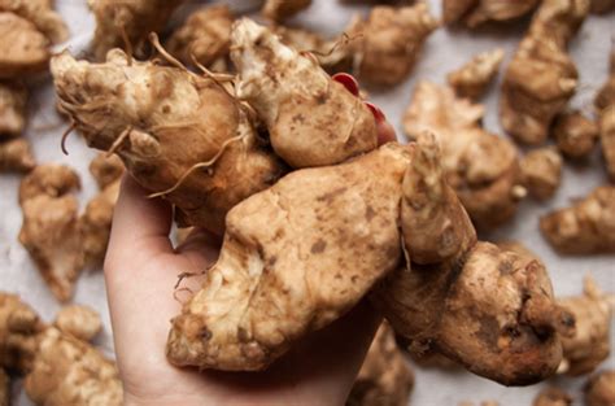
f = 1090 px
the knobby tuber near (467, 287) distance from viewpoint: 33.4 cm
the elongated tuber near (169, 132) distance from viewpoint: 33.7 cm
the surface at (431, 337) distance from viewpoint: 34.3 cm
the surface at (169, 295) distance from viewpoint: 35.8 cm
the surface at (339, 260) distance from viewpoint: 31.7 cm
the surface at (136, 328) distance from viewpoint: 35.2 cm
